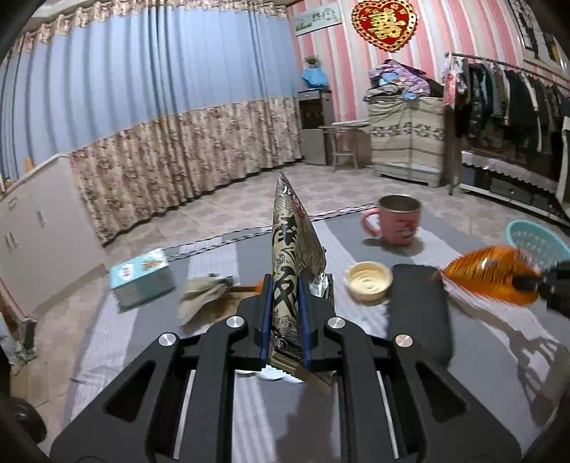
Work out how far the upright patterned snack bag near (290,256) is from the camera's viewpoint. I need it in m.
Answer:
approx. 0.1 m
If you measured straight from pixel (280,388) to pixel (143,247) with a ruler, what would you get? I need it in m.
Answer:
approx. 1.7 m
So how far is the upright patterned snack bag near (290,256) from pixel (199,183)? I need it in m.
Answer:
approx. 2.4 m
At what distance from the camera does pixel (438,194) appear? I need it in m.
Answer:
approx. 1.6 m
Quick one: depth of pixel (143,247)? I need it in m.
Answer:
approx. 1.5 m
In this picture, how far from the camera is pixel (199,183)? I need it in m.
Answer:
approx. 2.2 m
